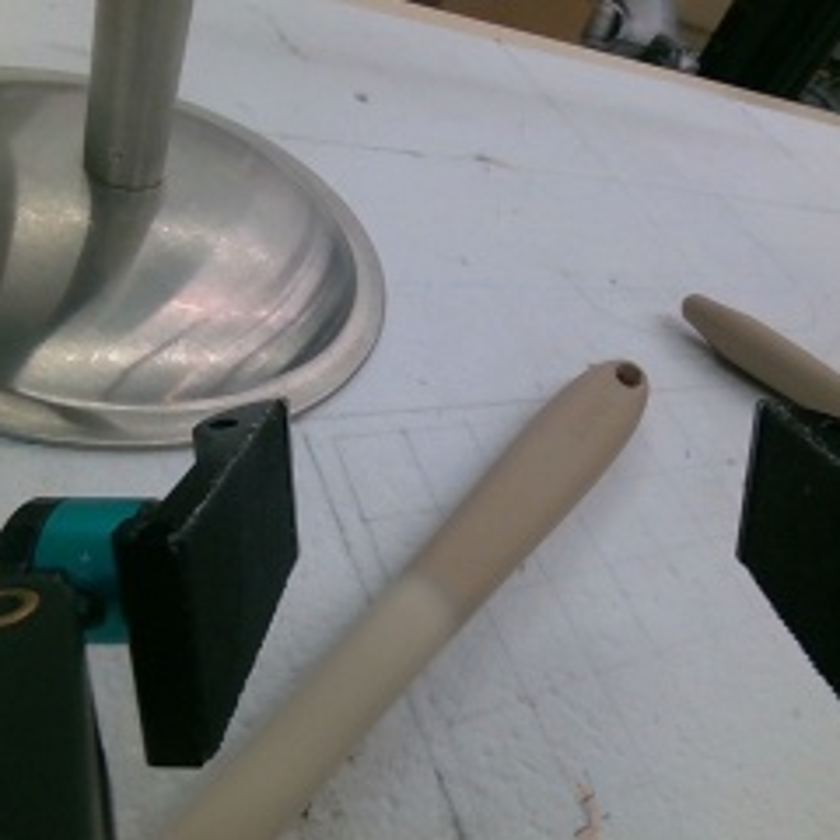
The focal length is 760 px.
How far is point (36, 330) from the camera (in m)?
0.159
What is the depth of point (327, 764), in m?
0.124
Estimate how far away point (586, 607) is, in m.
0.174
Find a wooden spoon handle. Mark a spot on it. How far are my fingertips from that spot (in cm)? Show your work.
Where the fingertips would meet: pixel (517, 462), depth ~ 11.2 cm
Wooden spoon handle: pixel (460, 561), depth ~ 15.3 cm
Ahead = object depth - fingertip depth = 15.3 - 11.2 = 4.1 cm
Right of the fingertips ~ -0.8 cm
Down from the fingertips ~ 2.3 cm
Total distance = sqrt(ahead**2 + right**2 + down**2) = sqrt(4.1**2 + (-0.8)**2 + 2.3**2) = 4.8 cm
